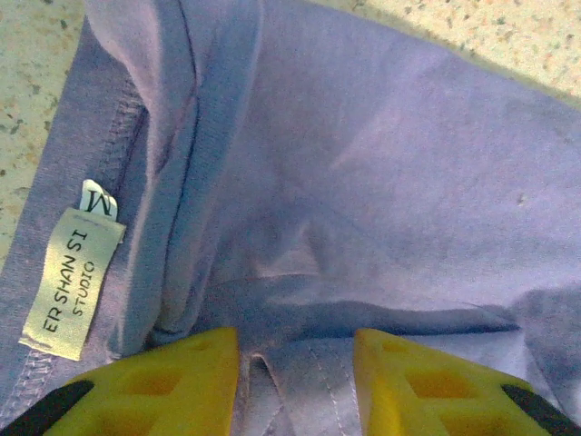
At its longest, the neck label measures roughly 0.05 meters.
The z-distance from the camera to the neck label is 0.10 meters.
